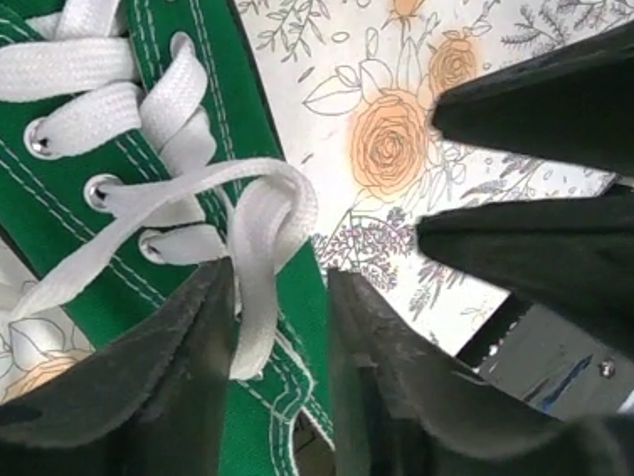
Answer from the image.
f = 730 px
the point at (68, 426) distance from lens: 0.070 m
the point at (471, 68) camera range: 0.290 m
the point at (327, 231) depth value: 0.263 m
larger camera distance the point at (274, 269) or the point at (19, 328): the point at (19, 328)
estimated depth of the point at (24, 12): 0.143 m
